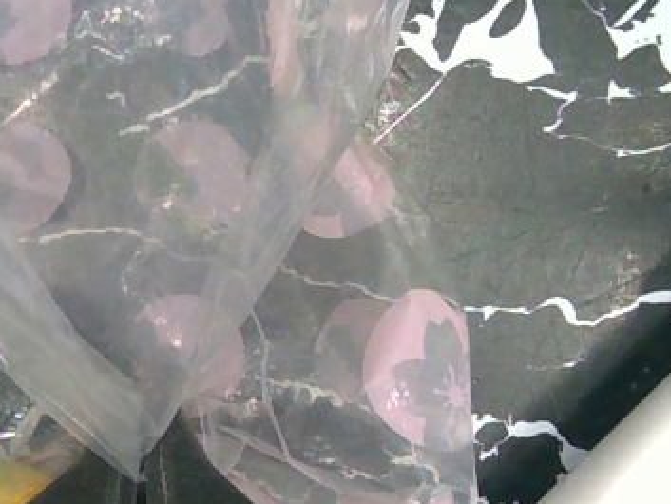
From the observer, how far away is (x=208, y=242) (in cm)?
18.9

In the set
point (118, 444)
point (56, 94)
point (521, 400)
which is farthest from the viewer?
point (521, 400)

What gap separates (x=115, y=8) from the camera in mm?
184

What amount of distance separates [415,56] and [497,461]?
0.317 ft

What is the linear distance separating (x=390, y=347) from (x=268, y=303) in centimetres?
2.9

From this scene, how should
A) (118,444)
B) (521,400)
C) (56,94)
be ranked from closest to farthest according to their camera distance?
(118,444), (56,94), (521,400)

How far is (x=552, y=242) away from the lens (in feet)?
0.664

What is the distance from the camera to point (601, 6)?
0.648ft

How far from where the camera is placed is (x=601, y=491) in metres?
0.187

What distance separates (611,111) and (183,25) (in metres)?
0.096

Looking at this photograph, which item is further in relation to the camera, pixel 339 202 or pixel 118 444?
pixel 339 202

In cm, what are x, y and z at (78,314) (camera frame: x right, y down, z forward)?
(-5.9, 1.4, 18.3)

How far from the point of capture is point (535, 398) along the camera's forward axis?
0.676ft

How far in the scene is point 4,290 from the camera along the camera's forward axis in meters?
0.180

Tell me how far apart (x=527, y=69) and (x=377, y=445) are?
0.293ft

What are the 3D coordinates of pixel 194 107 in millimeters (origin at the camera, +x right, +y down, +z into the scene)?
(-32, -33, 188)

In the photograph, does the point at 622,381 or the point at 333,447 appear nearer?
the point at 333,447

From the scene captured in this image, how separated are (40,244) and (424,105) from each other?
0.093 meters

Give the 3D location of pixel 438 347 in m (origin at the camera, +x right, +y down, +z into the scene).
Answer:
(0.022, 0.021, 0.192)

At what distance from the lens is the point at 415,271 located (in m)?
0.195

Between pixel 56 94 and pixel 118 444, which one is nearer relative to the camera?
pixel 118 444

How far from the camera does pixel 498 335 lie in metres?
0.203
